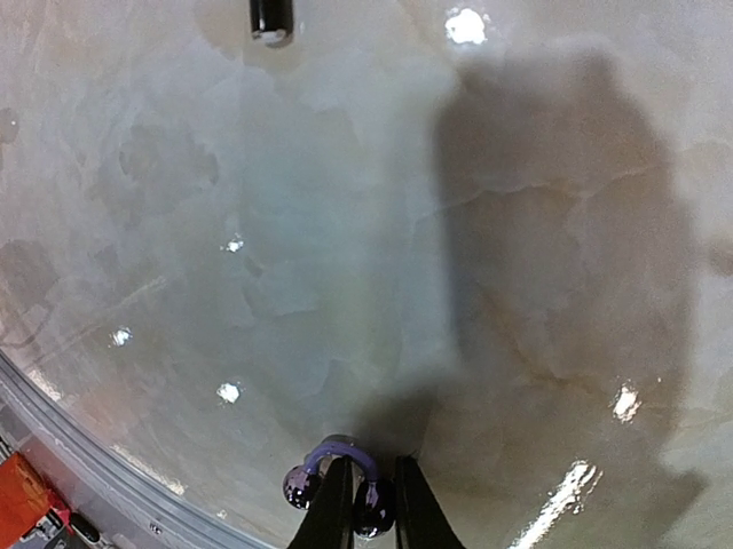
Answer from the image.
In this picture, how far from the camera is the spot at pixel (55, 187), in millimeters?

The camera is 102 millimeters from the spot at pixel (55, 187).

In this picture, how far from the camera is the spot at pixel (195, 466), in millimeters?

The camera is 138 millimeters from the spot at pixel (195, 466).

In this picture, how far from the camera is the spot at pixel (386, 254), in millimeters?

The camera is 71 millimeters from the spot at pixel (386, 254).

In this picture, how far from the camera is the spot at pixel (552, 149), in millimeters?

The camera is 54 millimeters from the spot at pixel (552, 149).

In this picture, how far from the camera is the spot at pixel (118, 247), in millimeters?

The camera is 99 millimeters from the spot at pixel (118, 247).

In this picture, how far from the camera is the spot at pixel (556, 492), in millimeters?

The camera is 81 millimeters from the spot at pixel (556, 492).

